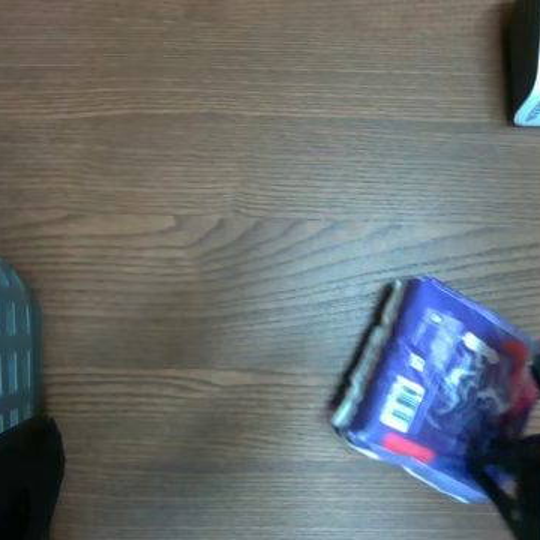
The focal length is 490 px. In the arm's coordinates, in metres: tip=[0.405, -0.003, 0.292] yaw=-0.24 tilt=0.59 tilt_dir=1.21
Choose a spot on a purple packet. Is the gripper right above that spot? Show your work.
Purple packet: pixel (443, 392)
Spot straight below the gripper: (278, 363)
Offset right in the picture ≈ 0.113 m
Offset up in the picture ≈ -0.017 m
Picture right, in the arm's axes = (cos(yaw), sin(yaw)) = (cos(-0.24), sin(-0.24)) = (0.971, -0.238)
Picture up, in the arm's axes = (-sin(yaw), cos(yaw)) = (0.238, 0.971)
Move = offset right * picture right + offset up * picture up = 0.113 * (0.971, -0.238) + (-0.017) * (0.238, 0.971) = (0.106, -0.043) m
New position = tip + move = (0.405, -0.003) + (0.106, -0.043) = (0.511, -0.046) m
Distance to move = sqrt(0.106^2 + (-0.043)^2) = 0.114 m
Lined up (within 0.02 m)? 0.114 >= 0.02, so no
